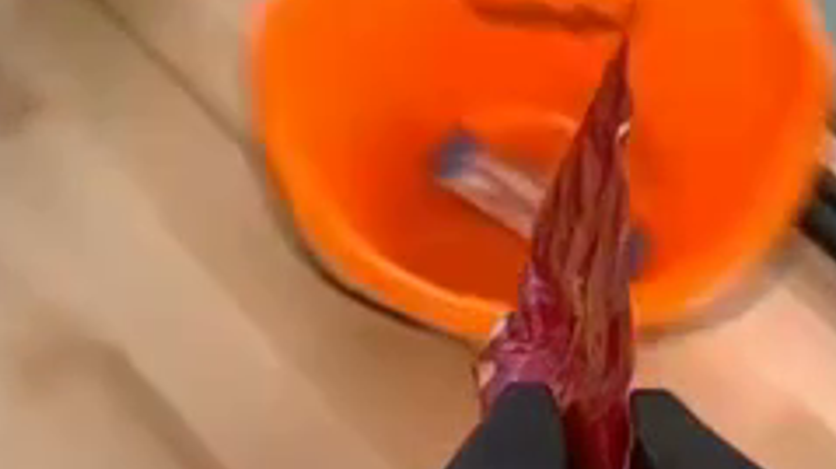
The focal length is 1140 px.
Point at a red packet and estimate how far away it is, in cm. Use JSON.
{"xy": [561, 344], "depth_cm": 11.2}
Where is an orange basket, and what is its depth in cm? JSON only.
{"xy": [390, 71], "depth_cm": 41.1}
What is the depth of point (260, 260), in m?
0.455
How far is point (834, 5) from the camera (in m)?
1.447
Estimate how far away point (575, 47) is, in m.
0.443
